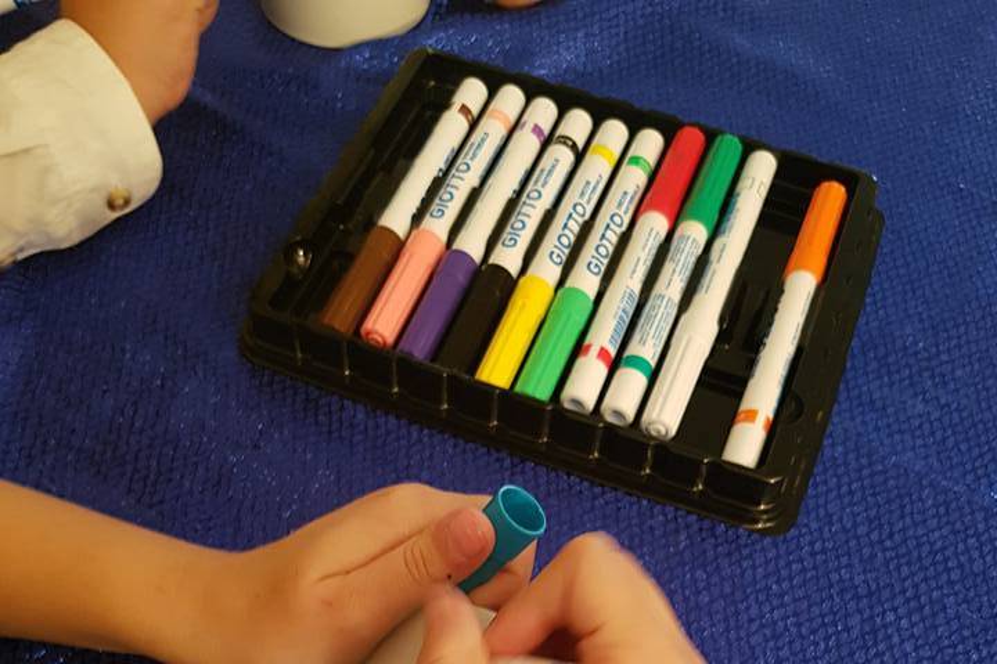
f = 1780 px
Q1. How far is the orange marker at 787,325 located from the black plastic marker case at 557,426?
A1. The distance of the orange marker at 787,325 from the black plastic marker case at 557,426 is about 9.6 centimeters.

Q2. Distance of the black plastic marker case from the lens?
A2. Seen from the camera, the black plastic marker case lies at a depth of 64.8 centimeters.

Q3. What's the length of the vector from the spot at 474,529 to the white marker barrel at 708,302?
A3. The real-world distance between the spot at 474,529 and the white marker barrel at 708,302 is approximately 18.3 centimeters.

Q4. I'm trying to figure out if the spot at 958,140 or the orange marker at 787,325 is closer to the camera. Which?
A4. Of the spot at 958,140 and the orange marker at 787,325, the shallower in depth is the orange marker at 787,325.

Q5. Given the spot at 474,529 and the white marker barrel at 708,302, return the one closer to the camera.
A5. Measured from the camera, the closer of the spot at 474,529 and the white marker barrel at 708,302 is the spot at 474,529.

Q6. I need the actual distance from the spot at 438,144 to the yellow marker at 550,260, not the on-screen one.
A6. The actual distance between the spot at 438,144 and the yellow marker at 550,260 is close to 7.3 centimeters.

